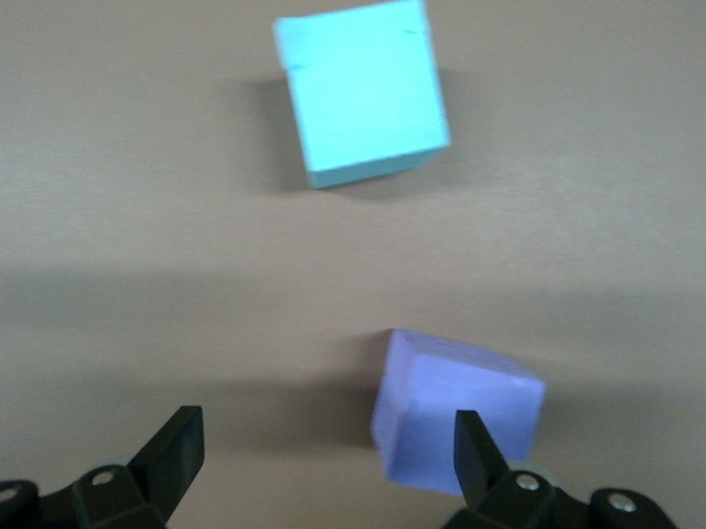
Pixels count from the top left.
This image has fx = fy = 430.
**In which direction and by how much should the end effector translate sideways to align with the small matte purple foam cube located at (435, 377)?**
right 4.4 centimetres

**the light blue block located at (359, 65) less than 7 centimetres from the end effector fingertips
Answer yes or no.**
no

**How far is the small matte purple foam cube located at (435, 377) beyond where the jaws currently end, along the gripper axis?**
about 2.1 centimetres

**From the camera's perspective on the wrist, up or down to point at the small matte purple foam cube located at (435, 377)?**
up

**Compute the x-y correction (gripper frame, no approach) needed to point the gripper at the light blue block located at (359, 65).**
right 1.1 centimetres, then up 14.4 centimetres

